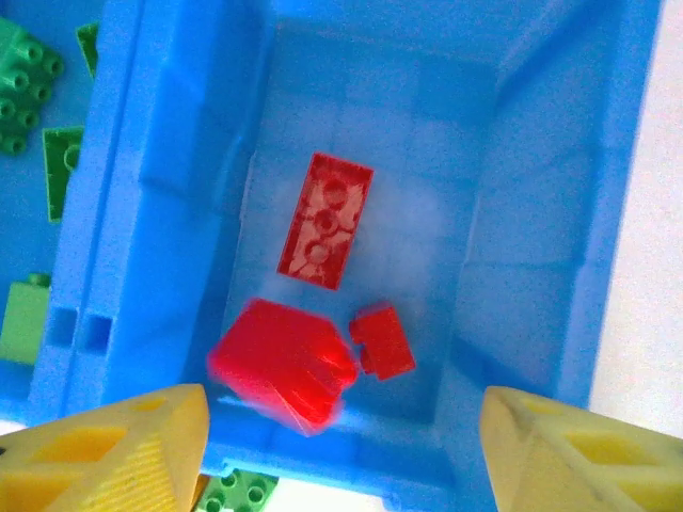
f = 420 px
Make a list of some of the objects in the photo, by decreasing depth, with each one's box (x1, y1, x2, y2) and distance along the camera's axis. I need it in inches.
- blue plastic bin: [0, 0, 104, 421]; 9.2 in
- blue plastic bin: [0, 0, 660, 511]; 8.6 in
- green toy brick: [43, 126, 83, 222]; 8.5 in
- green toy brick: [194, 469, 279, 512]; 8.4 in
- green toy brick: [76, 22, 98, 78]; 8.4 in
- red toy brick: [277, 154, 372, 290]; 8.0 in
- green toy brick: [0, 274, 50, 365]; 7.9 in
- red toy brick: [349, 303, 416, 380]; 7.9 in

